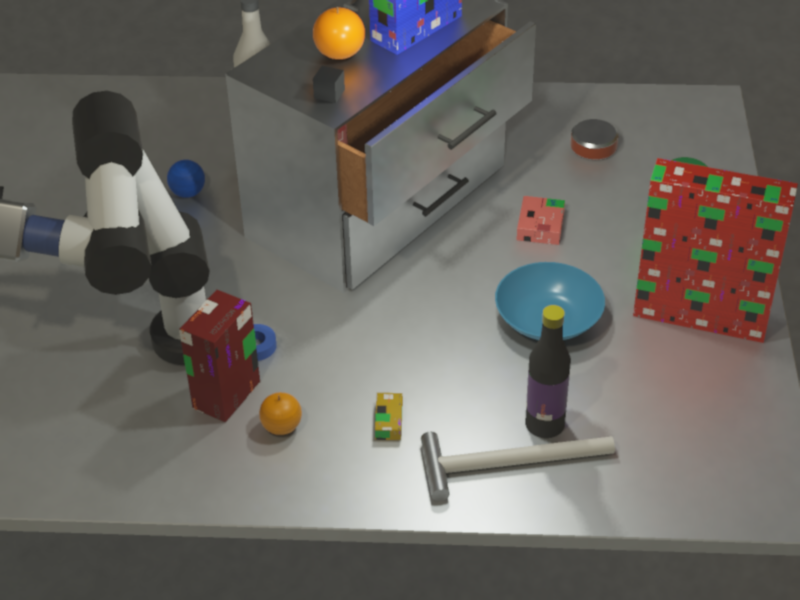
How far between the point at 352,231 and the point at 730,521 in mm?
733

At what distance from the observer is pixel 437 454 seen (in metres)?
2.131

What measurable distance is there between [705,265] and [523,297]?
30.4cm

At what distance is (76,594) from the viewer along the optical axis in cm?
305.6

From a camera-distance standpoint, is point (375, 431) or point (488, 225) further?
point (488, 225)

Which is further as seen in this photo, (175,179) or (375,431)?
(175,179)

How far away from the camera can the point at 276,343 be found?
91.89 inches

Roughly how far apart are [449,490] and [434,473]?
0.032 meters

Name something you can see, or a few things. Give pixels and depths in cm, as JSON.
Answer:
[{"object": "box", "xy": [388, 416], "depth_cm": 218.8}, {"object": "bowl", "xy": [545, 289], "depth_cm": 239.9}]

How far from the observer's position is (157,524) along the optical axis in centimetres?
208.2

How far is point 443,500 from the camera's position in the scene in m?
2.101

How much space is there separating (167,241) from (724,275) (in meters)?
0.843

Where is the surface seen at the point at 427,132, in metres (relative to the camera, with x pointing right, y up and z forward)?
(0.043, 0.259, 2.276)

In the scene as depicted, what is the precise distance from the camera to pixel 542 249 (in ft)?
8.160

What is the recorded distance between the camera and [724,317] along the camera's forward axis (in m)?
2.307

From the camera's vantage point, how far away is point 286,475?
84.24 inches

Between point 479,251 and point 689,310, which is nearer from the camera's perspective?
point 689,310

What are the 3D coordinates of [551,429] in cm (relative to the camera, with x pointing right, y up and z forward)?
(22.3, -19.1, 217.0)
